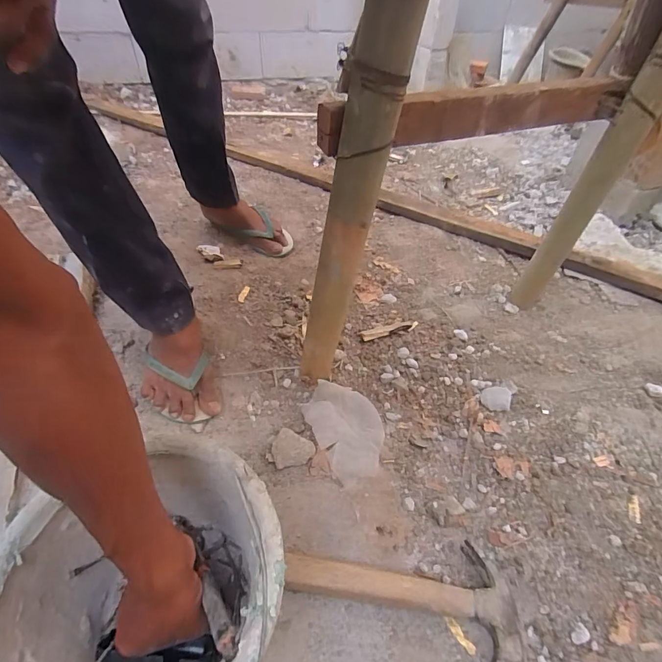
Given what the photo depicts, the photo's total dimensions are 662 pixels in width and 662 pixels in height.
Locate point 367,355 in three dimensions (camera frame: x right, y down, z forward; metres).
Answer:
(0.073, 0.048, 0.777)

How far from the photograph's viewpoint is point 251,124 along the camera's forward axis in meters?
1.748

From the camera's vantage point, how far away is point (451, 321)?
0.862 metres

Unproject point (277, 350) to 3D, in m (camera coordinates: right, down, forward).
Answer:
(-0.105, 0.039, 0.770)

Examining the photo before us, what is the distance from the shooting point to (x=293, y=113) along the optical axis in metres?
1.802

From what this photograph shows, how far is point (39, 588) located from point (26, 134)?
17.46 inches

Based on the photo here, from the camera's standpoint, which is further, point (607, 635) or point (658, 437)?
point (658, 437)

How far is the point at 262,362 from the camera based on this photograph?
2.484 feet

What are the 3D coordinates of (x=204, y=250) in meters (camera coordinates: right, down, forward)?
(-0.314, -0.200, 0.974)

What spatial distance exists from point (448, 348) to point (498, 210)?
2.161ft

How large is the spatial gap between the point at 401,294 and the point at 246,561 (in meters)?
0.636

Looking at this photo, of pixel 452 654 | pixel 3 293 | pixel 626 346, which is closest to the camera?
pixel 3 293

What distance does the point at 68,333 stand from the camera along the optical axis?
0.256 m

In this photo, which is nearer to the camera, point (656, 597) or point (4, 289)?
point (4, 289)

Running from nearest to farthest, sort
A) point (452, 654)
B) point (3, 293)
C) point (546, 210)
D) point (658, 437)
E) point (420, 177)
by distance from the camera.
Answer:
point (3, 293) → point (452, 654) → point (658, 437) → point (546, 210) → point (420, 177)

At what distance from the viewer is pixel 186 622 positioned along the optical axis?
360mm

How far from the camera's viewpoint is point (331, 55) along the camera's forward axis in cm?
210.3

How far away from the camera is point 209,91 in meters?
0.713

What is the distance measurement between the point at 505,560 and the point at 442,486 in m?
0.120

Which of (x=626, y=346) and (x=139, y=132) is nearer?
(x=626, y=346)

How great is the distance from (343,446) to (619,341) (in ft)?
2.256

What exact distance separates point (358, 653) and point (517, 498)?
31.0 cm

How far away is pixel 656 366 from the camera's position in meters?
0.815
